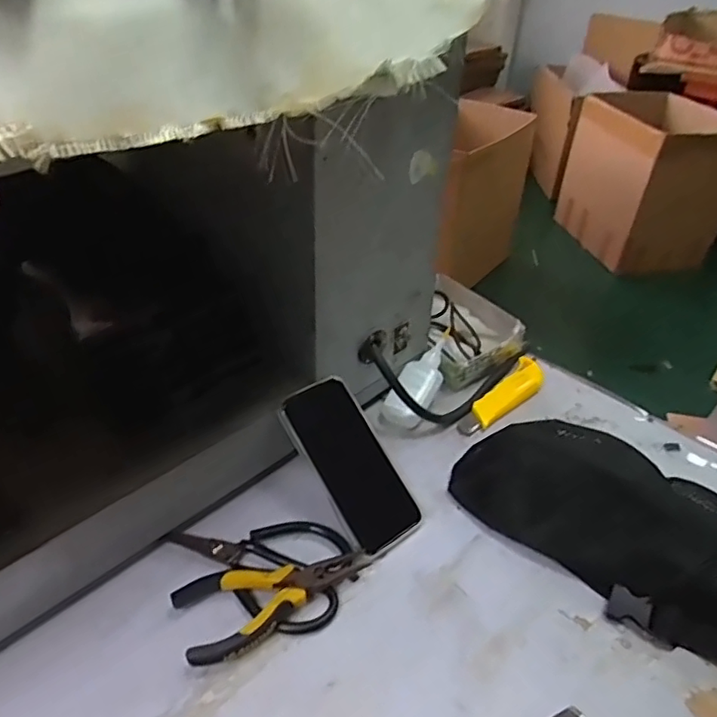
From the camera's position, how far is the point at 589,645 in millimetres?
487

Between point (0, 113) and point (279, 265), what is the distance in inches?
12.01

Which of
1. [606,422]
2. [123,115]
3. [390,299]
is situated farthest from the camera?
[606,422]

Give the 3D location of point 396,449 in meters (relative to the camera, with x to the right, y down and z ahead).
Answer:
(0.042, 0.100, 0.660)

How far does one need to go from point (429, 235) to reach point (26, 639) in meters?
0.519

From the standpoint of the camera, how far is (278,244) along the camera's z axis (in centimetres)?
52.2

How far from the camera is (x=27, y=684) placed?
44.8 cm

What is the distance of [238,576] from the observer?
1.624 feet

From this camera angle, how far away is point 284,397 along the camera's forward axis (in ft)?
1.892

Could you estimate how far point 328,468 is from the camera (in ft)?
1.800

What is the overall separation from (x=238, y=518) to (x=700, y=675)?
42.2cm

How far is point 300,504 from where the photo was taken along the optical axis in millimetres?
601

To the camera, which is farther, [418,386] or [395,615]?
[418,386]

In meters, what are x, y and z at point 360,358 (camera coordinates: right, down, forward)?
(0.002, 0.000, 0.634)

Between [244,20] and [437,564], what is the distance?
0.445 metres

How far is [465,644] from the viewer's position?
0.482 meters

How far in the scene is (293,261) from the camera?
523 millimetres

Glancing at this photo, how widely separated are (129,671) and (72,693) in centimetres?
4.0

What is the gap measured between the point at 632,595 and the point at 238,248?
452 mm

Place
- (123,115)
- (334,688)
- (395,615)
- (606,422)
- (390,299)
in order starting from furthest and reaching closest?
(606,422) → (390,299) → (395,615) → (334,688) → (123,115)

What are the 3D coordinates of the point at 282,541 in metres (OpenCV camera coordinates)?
(-0.070, 0.168, 0.553)

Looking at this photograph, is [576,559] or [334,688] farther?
[576,559]

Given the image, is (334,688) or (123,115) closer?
(123,115)
